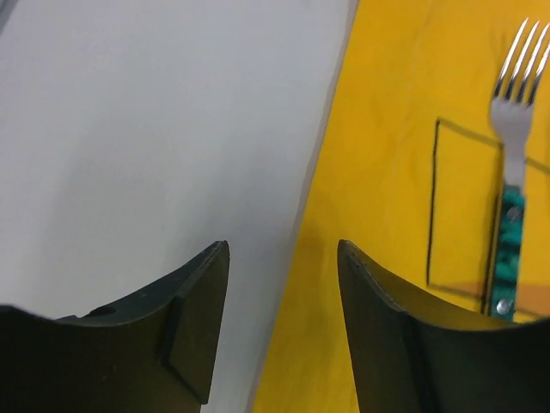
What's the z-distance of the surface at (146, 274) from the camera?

17 centimeters

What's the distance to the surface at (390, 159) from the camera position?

18 centimeters

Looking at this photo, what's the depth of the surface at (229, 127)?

19 centimeters

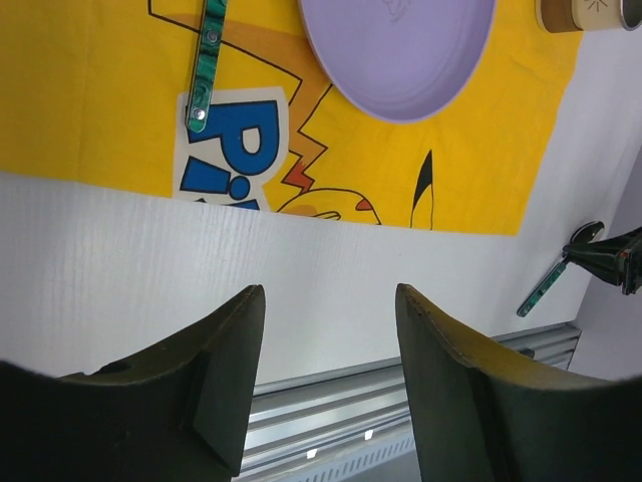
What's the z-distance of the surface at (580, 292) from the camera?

75 centimeters

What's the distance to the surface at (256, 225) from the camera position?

30 centimeters

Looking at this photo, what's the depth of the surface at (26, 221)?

22 centimeters

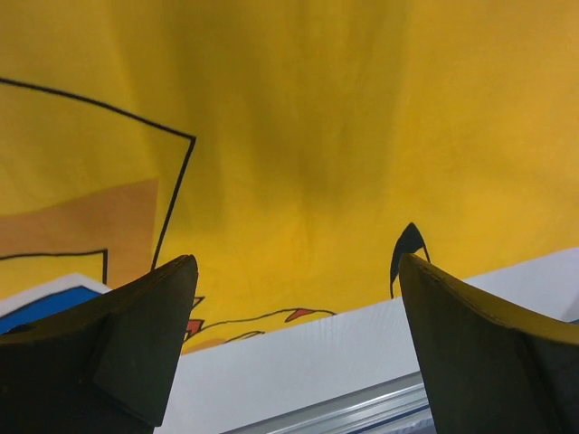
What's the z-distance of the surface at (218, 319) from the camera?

21 centimeters

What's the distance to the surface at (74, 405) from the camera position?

7 centimeters

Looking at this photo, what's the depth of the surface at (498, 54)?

16 centimeters

